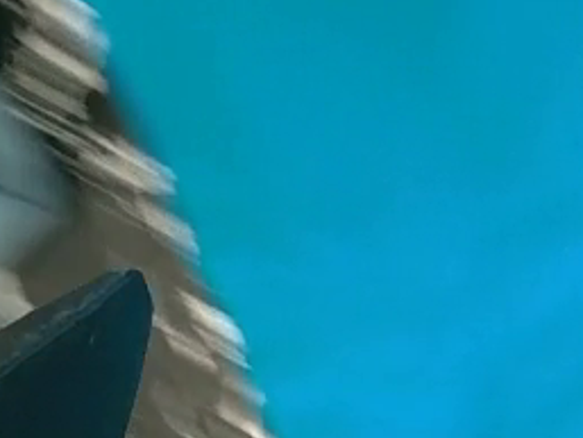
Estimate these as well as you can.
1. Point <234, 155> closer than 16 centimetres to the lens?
No
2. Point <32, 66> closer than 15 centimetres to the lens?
No
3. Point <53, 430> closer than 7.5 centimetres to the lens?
No
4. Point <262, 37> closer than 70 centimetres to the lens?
Yes
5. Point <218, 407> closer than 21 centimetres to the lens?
No
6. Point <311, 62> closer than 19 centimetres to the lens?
No
